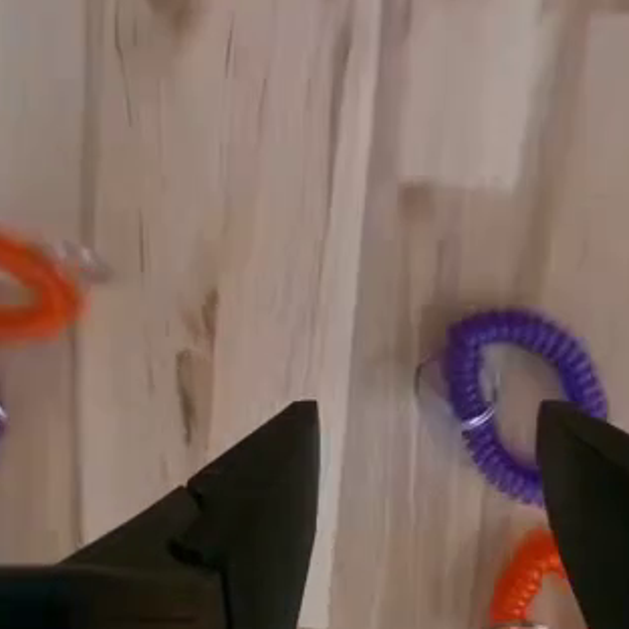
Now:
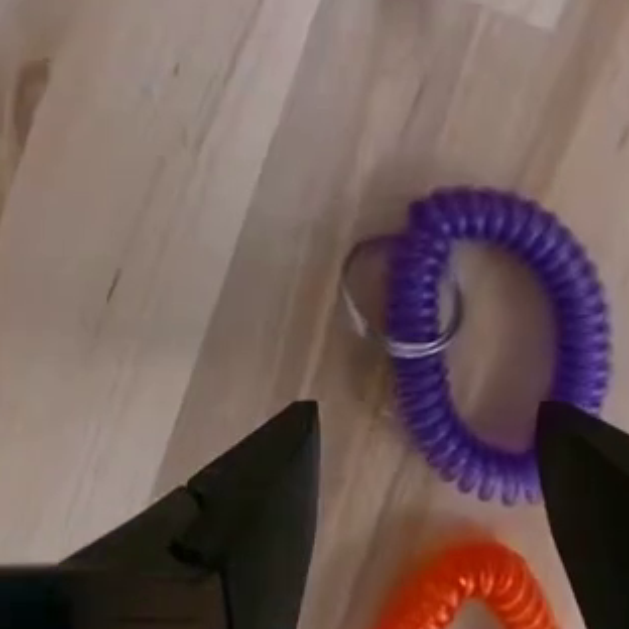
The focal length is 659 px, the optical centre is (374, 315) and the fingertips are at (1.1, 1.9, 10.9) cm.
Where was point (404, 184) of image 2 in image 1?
[444, 312]
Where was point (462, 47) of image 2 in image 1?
[458, 217]
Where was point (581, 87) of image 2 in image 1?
[544, 222]
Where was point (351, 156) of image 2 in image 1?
[406, 300]
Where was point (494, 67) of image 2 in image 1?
[483, 225]
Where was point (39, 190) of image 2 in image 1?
[229, 366]
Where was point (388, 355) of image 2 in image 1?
[461, 429]
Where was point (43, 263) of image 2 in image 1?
[241, 408]
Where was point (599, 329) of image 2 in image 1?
[590, 383]
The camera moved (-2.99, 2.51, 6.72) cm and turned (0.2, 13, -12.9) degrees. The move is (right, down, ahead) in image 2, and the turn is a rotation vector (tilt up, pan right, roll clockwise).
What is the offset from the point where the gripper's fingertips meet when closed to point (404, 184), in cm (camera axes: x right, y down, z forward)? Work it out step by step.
Match in image 1: (444, 312)
Lens distortion: small
Corrected for the turn = (444, 312) rotated by (-0.2, -13, 12.9) degrees = (294, 313)
Shift in y = 313 - 184 = 129 px
Pixels from centre = 313 - 315 = -2 px
Depth = (focal length * move down - pixels from centre * move ahead) / shift = (659 * 2.51 - (-2) * 6.72) / 129 = (1654.09 - (-13.44)) / 129 = 1667.53 / 129 = 12.9 cm
Right of the camera = (x - centre x) * depth / focal length = (404 - 374) * 12.9 / 659 = 0.6 cm
Down from the camera = (y - centre y) * depth / focal length = (184 - 315) * 12.9 / 659 = -2.6 cm
Offset = (right, down, depth) - fingertips = (0.6, -2.6, 12.9) - (1.1, 1.9, 10.9) = (-0.5, -4.5, 2.0) cm
Would closing now pinch that exact spot? no
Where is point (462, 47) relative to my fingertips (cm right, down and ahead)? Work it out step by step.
Match in image 1: (458, 217)
Lens distortion: small
Corrected for the turn = (458, 217) rotated by (-0.2, -13, 12.9) degrees = (328, 224)
Shift in y = 224 - 47 = 177 px
Pixels from centre = 224 - 315 = -91 px
Depth = (focal length * move down - pixels from centre * move ahead) / shift = (659 * 2.51 - (-91) * 6.72) / 177 = (1654.09 - (-611.52)) / 177 = 2265.61 / 177 = 12.8 cm
Right of the camera = (x - centre x) * depth / focal length = (462 - 374) * 12.8 / 659 = 1.7 cm
Down from the camera = (y - centre y) * depth / focal length = (47 - 315) * 12.8 / 659 = -5.2 cm
Offset = (right, down, depth) - fingertips = (1.7, -5.2, 12.8) - (1.1, 1.9, 10.9) = (0.6, -7.1, 1.9) cm
Would closing now pinch that exact spot? no
